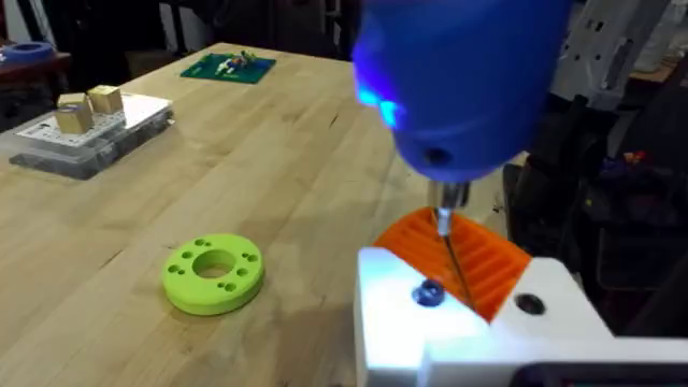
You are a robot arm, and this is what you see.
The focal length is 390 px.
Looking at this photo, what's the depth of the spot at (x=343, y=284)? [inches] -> Around 15 inches.
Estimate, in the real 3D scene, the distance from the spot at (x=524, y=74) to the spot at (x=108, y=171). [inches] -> Around 21 inches.
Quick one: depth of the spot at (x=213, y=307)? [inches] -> Around 13 inches.
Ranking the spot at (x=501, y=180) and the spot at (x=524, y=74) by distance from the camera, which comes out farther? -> The spot at (x=501, y=180).
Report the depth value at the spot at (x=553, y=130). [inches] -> Around 16 inches.
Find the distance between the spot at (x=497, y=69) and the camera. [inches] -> Around 3 inches.
